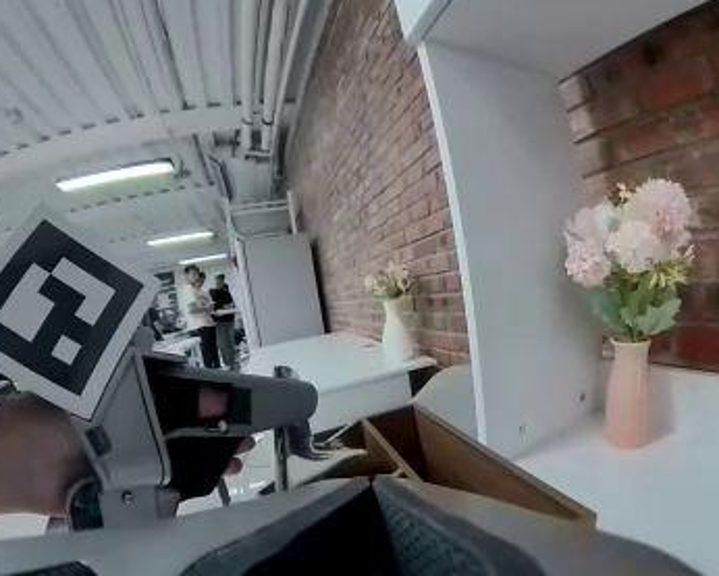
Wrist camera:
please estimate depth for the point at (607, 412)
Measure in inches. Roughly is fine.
Looks like 12 inches.
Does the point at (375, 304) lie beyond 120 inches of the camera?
No
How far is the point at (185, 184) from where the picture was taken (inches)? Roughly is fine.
That's 143 inches.
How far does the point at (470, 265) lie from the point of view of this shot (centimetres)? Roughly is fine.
31 centimetres from the camera.
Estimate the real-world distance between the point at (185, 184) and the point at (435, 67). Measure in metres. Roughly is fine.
About 4.14 metres apart.
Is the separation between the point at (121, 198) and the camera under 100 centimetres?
No
